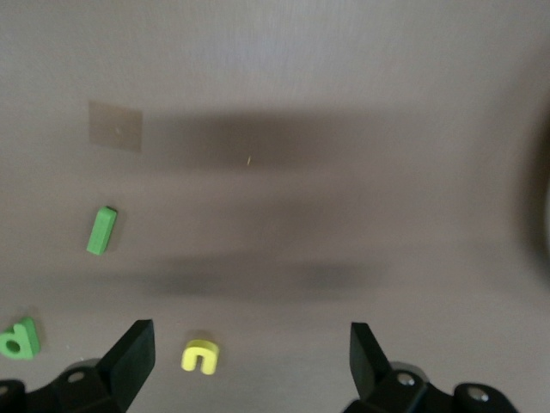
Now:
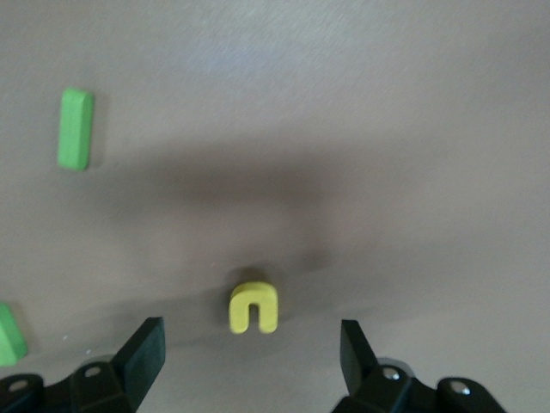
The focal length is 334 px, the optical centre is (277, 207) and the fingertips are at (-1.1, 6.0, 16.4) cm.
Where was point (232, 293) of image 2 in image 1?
[186, 346]
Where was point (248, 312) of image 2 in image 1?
[195, 359]
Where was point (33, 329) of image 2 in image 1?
[45, 332]
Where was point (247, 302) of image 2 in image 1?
[196, 353]
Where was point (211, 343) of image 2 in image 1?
[167, 373]
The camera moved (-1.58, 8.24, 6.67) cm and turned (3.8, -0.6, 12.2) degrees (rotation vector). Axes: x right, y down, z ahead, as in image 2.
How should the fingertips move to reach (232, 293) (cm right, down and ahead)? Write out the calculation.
Match in image 1: (186, 346)
Lens distortion: small
Without the rotation = (186, 346) rotated by (-3.8, 0.6, -12.2) degrees = (222, 389)
Disparity in y = 389 − 293 = 96 px
Pixels from centre = 389 − 207 = 182 px
Depth = (focal length × move down − pixels from centre × move ahead) ÷ disparity = (334 × 8.24 − 182 × 6.67) ÷ 96 = (2752.16 − 1213.94) ÷ 96 = 1538.22 ÷ 96 = 16.0 cm
Right of the camera = (x − centre x) × depth ÷ focal length = (232 − 277) × 16.0 ÷ 334 = -2.2 cm
Down from the camera = (y − centre y) × depth ÷ focal length = (293 − 207) × 16.0 ÷ 334 = 4.1 cm
From the fingertips = (right, down, depth) − fingertips = (-2.2, 4.1, 16.0) − (-1.1, 6.0, 16.4) = (-1.1, -1.9, -0.4) cm
Between the fingers? no
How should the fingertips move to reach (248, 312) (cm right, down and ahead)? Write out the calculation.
Match in image 1: (195, 359)
Lens distortion: small
Without the rotation = (195, 359) rotated by (-3.8, 0.6, -12.2) degrees = (233, 400)
Disparity in y = 400 − 312 = 88 px
Pixels from centre = 400 − 207 = 193 px
Depth = (focal length × move down − pixels from centre × move ahead) ÷ disparity = (334 × 8.24 − 193 × 6.67) ÷ 88 = (2752.16 − 1287.31) ÷ 88 = 1464.85 ÷ 88 = 16.6 cm
Right of the camera = (x − centre x) × depth ÷ focal length = (248 − 277) × 16.6 ÷ 334 = -1.4 cm
Down from the camera = (y − centre y) × depth ÷ focal length = (312 − 207) × 16.6 ÷ 334 = 5.2 cm
From the fingertips = (right, down, depth) − fingertips = (-1.4, 5.2, 16.6) − (-1.1, 6.0, 16.4) = (-0.3, -0.8, 0.2) cm
Between the fingers? yes
